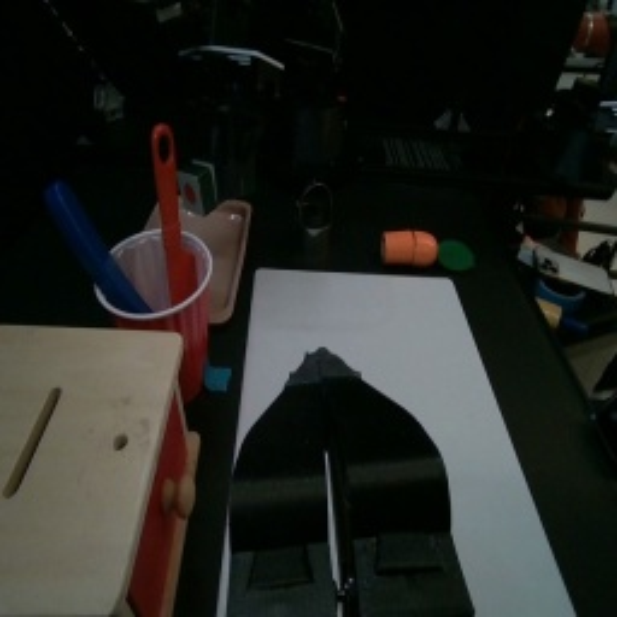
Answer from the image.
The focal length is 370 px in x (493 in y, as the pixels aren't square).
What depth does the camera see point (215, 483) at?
0.325 m.

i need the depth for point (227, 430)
0.356 m.

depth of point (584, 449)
0.364 m.

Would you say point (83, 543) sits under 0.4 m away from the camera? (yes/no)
Yes.

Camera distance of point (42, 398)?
0.237 m.

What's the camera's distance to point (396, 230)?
0.574 m.

